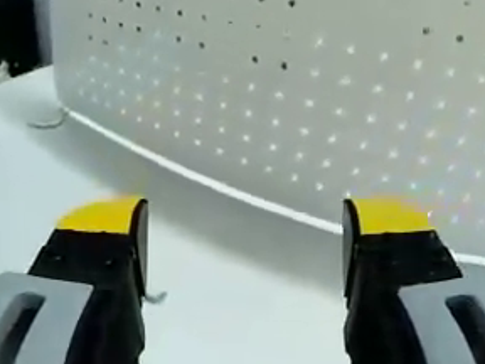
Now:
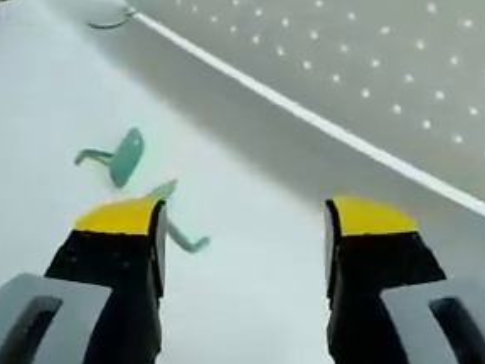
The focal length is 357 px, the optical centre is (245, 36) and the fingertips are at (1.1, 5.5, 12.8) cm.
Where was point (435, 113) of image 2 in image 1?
[360, 162]
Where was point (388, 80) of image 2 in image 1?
[315, 142]
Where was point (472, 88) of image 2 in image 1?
[388, 136]
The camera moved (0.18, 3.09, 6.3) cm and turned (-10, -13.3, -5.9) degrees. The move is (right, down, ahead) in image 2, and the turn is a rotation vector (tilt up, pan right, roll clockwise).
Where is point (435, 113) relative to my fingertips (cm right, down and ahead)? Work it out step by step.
Match in image 1: (360, 162)
Lens distortion: too large to triangulate
Estimated depth: about 21.1 cm
Right of the camera: about 12.8 cm
Down from the camera: about 5.2 cm
Offset = (right, down, depth) - fingertips = (12.8, 5.2, 21.1) - (1.1, 5.5, 12.8) = (11.7, -0.3, 8.3) cm
Between the fingers? no
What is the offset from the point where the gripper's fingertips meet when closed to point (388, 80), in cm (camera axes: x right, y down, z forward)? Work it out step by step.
Match in image 1: (315, 142)
Lens distortion: too large to triangulate
Estimated depth: about 22.9 cm
Right of the camera: about 9.8 cm
Down from the camera: about 3.0 cm
Offset = (right, down, depth) - fingertips = (9.8, 3.0, 22.9) - (1.1, 5.5, 12.8) = (8.7, -2.5, 10.1) cm
Between the fingers? no
